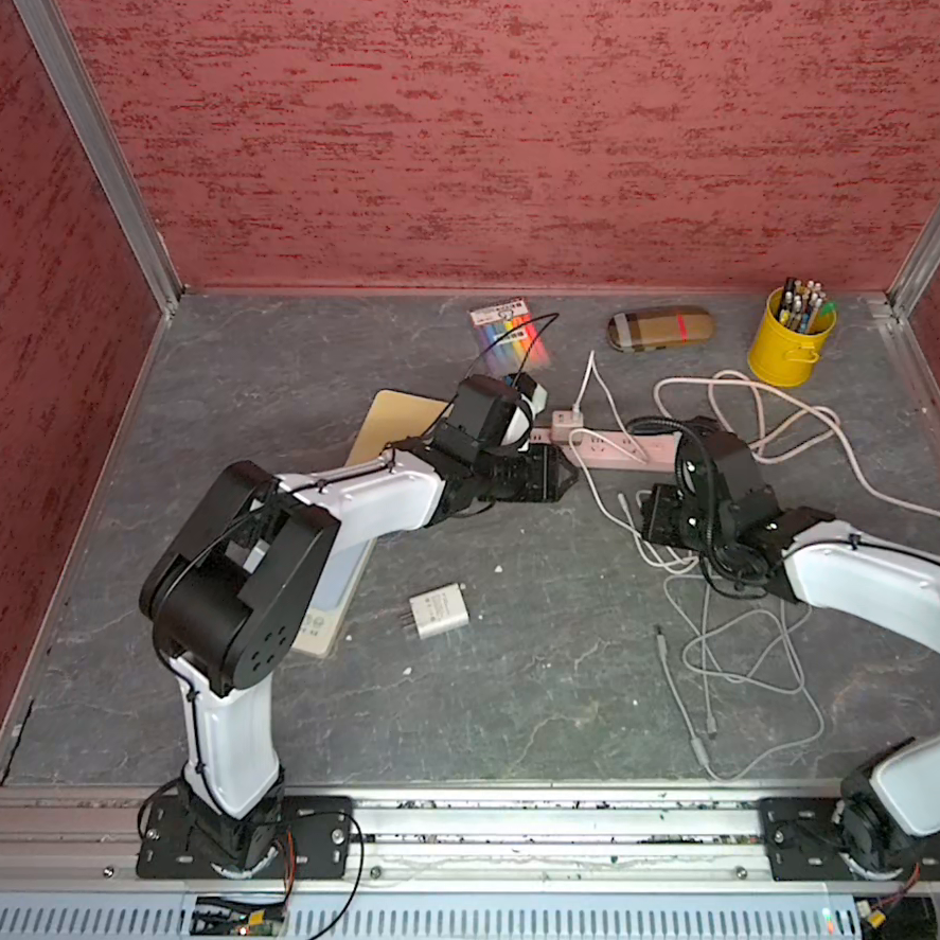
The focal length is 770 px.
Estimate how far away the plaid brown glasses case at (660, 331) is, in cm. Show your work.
True size: about 16.7 cm
Endpoints: (605, 331), (714, 331)
Size in pixels = 714 - 605 = 109 px
Depth = focal length * true size / size in pixels = 770 * 16.7 / 109 = 118.0 cm
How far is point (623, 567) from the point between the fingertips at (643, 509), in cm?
7.8
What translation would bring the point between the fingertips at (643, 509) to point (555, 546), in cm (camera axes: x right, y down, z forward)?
-10.6, 5.1, 2.6
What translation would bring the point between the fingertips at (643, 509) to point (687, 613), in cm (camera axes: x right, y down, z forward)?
4.6, 11.7, -3.0
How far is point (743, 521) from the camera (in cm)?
71.8
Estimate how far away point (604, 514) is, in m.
0.986
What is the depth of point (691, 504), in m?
0.816
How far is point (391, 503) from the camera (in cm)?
63.2
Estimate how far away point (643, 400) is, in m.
1.111
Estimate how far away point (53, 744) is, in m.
0.807
